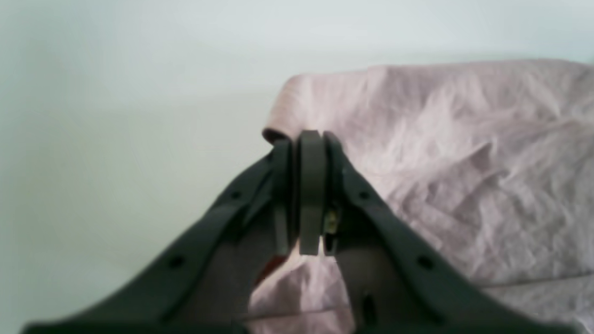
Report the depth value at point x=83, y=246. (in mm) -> 186 mm
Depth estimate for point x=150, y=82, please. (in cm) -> 19.4 cm
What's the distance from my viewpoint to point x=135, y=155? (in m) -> 0.191 m
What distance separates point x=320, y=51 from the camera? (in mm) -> 205 mm
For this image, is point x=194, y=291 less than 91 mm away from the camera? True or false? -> true
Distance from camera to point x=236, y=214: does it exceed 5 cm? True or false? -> true
